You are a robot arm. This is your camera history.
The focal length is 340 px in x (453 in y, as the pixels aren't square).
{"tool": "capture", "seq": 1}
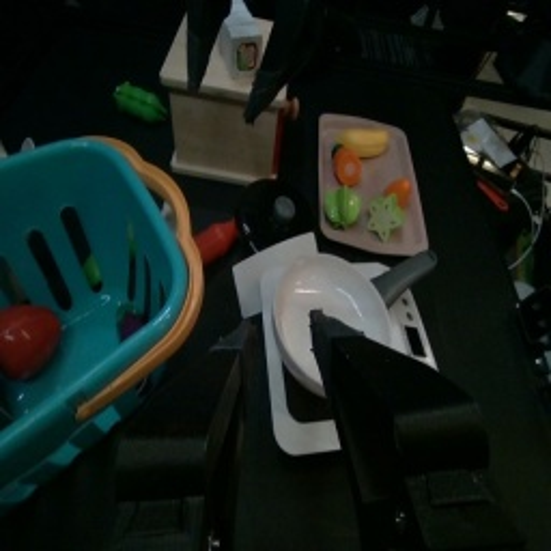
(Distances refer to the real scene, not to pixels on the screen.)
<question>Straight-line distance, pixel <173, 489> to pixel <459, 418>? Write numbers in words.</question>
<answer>six centimetres</answer>
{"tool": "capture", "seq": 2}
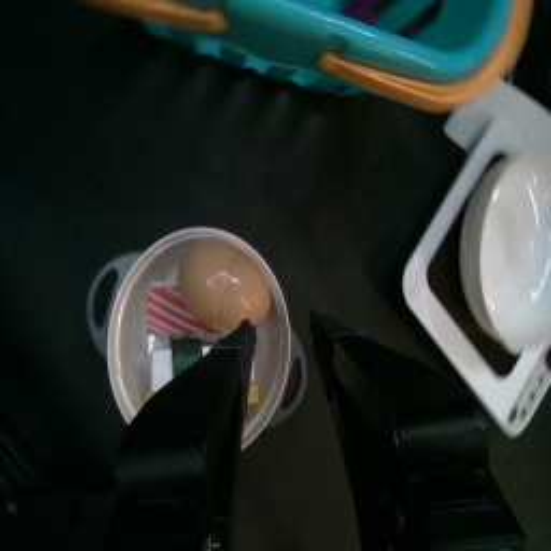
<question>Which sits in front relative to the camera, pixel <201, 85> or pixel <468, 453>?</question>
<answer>pixel <468, 453></answer>
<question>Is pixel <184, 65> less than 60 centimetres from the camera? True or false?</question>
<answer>true</answer>
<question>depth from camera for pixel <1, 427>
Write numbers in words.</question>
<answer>twenty-three centimetres</answer>
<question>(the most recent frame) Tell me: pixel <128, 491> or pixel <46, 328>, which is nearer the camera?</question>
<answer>pixel <128, 491></answer>
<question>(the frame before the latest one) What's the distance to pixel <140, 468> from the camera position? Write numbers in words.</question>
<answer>seven centimetres</answer>
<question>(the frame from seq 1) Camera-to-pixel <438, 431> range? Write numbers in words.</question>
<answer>seven centimetres</answer>
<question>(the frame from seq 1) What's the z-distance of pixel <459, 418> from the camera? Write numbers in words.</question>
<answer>seven centimetres</answer>
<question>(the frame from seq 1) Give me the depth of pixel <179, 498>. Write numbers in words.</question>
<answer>seven centimetres</answer>
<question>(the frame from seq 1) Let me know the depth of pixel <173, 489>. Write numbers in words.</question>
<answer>seven centimetres</answer>
